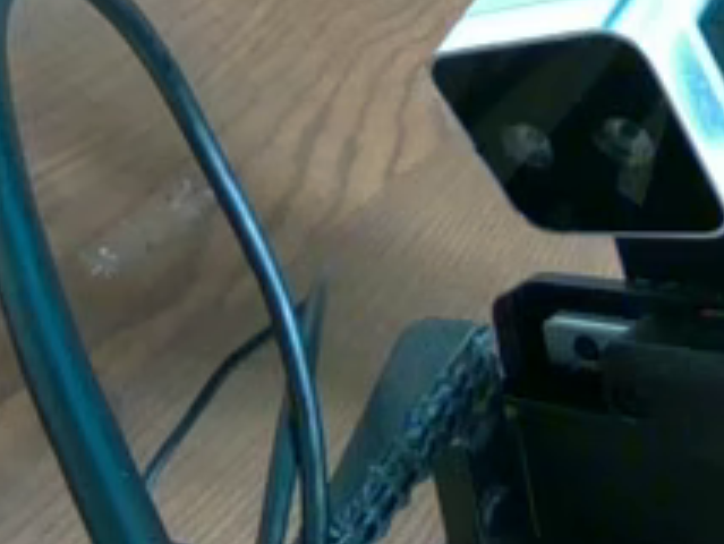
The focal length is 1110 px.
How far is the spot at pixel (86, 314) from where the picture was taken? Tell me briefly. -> 0.395 m, roughly.
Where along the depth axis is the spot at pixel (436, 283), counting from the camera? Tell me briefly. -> About 0.531 m from the camera.
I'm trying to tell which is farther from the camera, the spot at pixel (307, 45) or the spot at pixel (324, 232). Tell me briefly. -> I think the spot at pixel (307, 45).
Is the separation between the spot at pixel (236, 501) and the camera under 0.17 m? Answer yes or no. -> no
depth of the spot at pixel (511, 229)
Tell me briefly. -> It's roughly 0.600 m from the lens.
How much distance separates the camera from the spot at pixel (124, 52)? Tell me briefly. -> The spot at pixel (124, 52) sits about 0.489 m away.
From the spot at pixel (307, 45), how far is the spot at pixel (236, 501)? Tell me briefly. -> Looks like 0.281 m.
